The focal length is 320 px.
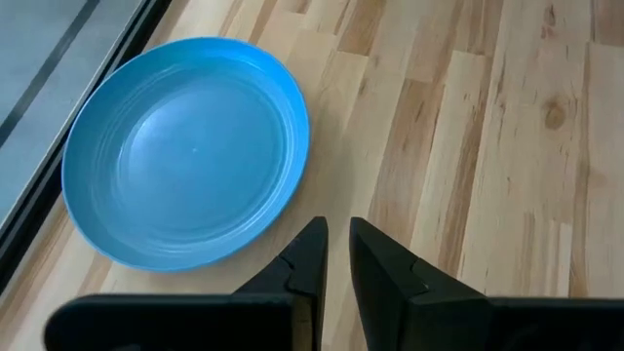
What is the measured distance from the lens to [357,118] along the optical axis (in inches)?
13.05

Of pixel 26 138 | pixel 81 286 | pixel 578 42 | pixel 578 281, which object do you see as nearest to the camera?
pixel 578 281

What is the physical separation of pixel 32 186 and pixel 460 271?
0.43m

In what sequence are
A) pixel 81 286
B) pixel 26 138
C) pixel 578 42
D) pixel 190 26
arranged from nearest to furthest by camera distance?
pixel 81 286
pixel 578 42
pixel 190 26
pixel 26 138

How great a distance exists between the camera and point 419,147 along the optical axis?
314 millimetres

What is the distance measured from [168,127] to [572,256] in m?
0.41

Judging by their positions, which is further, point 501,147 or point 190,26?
point 190,26

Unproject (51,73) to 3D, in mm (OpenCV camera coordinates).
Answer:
(-1325, -529, 1570)

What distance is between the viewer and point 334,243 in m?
0.29

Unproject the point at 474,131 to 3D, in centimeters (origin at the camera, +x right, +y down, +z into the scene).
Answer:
(16.0, -4.8, 31.4)

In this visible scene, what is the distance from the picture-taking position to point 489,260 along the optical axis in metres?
0.27

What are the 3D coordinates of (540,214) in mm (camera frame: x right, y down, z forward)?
(204, 32, 282)

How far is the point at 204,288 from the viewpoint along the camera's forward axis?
11.37 inches

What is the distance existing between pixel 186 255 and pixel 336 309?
0.14 metres

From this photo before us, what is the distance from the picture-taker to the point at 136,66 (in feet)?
1.11

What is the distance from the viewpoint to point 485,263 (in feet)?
0.90

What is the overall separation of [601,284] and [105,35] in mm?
2076

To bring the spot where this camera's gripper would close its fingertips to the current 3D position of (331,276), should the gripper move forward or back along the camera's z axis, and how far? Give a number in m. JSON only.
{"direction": "forward", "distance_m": 0.172}

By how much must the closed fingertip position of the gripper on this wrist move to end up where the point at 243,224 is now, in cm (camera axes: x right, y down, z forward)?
(-7.7, 2.4, 18.6)

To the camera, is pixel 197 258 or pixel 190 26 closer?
pixel 197 258

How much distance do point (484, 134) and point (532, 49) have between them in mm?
121

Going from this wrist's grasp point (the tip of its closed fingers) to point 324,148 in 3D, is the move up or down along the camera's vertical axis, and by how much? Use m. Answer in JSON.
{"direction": "up", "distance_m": 0.050}

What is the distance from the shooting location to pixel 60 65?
1581 mm

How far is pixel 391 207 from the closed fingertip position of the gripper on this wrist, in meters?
0.20

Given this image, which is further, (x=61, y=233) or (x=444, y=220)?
(x=61, y=233)

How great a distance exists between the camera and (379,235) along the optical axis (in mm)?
89

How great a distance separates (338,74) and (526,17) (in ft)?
0.73
